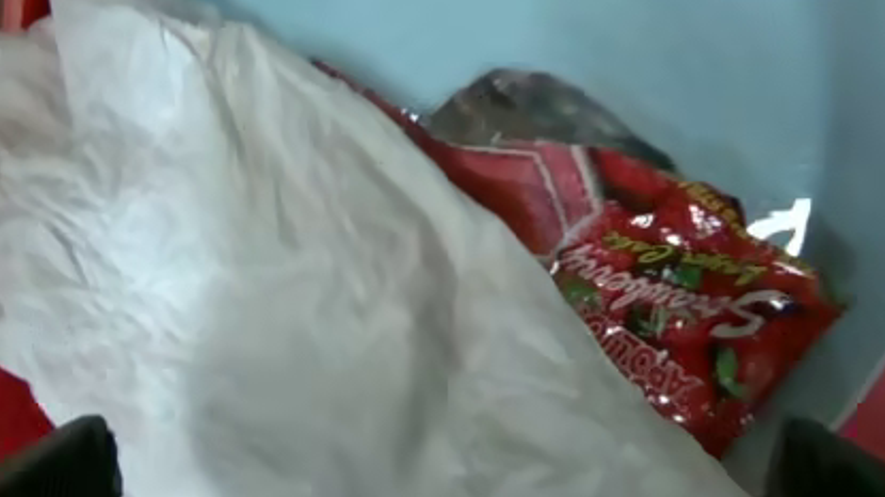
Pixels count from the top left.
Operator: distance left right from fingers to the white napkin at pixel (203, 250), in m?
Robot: It's 0.044 meters left.
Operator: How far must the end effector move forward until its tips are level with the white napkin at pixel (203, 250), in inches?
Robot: Roughly 1.6 inches.
